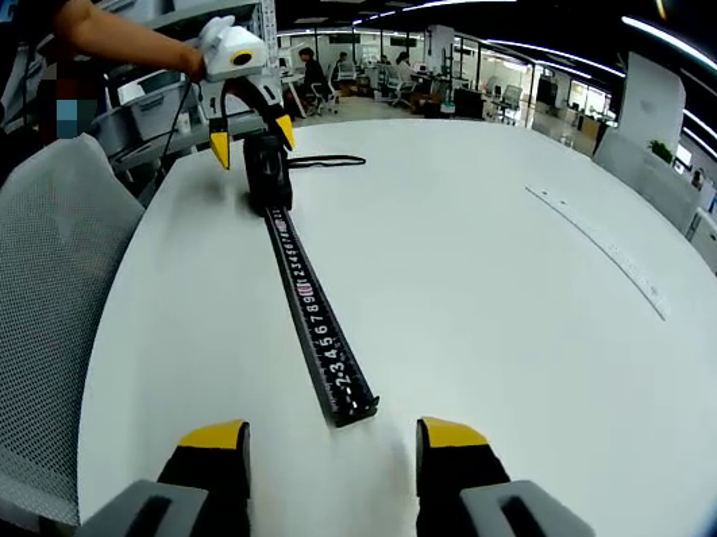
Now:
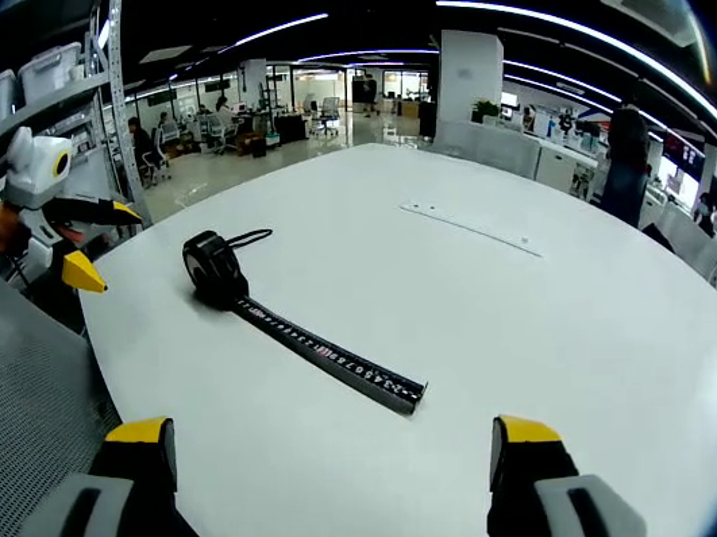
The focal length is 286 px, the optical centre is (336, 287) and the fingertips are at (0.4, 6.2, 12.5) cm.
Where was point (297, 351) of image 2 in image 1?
[283, 276]
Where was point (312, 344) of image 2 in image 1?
[301, 276]
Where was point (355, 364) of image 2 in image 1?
[322, 321]
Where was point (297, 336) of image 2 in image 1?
[295, 262]
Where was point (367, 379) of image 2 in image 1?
[318, 347]
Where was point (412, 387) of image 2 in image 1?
[361, 393]
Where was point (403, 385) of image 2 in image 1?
[352, 380]
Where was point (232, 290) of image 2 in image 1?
[272, 197]
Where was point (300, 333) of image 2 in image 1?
[300, 260]
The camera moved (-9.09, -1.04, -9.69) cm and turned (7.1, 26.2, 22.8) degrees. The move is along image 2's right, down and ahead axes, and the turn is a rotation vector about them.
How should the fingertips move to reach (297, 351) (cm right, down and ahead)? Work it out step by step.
Match in image 1: (283, 276)
Lens distortion: small
With the camera's turn undone = (283, 276) rotated by (-7.1, -26.2, -22.8) degrees = (133, 369)
Shift in x = 133 - 297 = -164 px
Pixels from centre = 133 - 336 = -203 px
Depth = (focal length × move right - pixels from centre × move ahead) / shift = (286 × (-9.09) - (-203) × (-9.69)) / (-164) = (-2599.74 - 1967.07) / (-164) = -4566.81 / (-164) = 27.8 cm
Right of the camera ≈ -3.9 cm
Down from the camera ≈ 6.4 cm
From the fingertips = (right, down, depth) - fingertips = (-3.9, 6.4, 27.8) - (0.4, 6.2, 12.5) = (-4.3, 0.2, 15.3) cm
Is that point where the fingertips would close? no
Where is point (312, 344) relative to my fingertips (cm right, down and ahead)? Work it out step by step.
Match in image 1: (301, 276)
Lens distortion: small
With the camera's turn undone = (301, 276) rotated by (-7.1, -26.2, -22.8) degrees = (158, 359)
Shift in x = 158 - 312 = -154 px
Pixels from centre = 158 - 336 = -178 px
Depth = (focal length × move right - pixels from centre × move ahead) / shift = (286 × (-9.09) - (-178) × (-9.69)) / (-154) = (-2599.74 - 1724.82) / (-154) = -4324.56 / (-154) = 28.1 cm
Right of the camera = (x - centre x) × depth / focal length = (312 - 336) × 28.1 / 286 = -2.4 cm
Down from the camera = (y - centre y) × depth / focal length = (344 - 287) × 28.1 / 286 = 5.6 cm
From the fingertips = (right, down, depth) - fingertips = (-2.4, 5.6, 28.1) - (0.4, 6.2, 12.5) = (-2.8, -0.6, 15.6) cm
Is that point where the fingertips would close? no
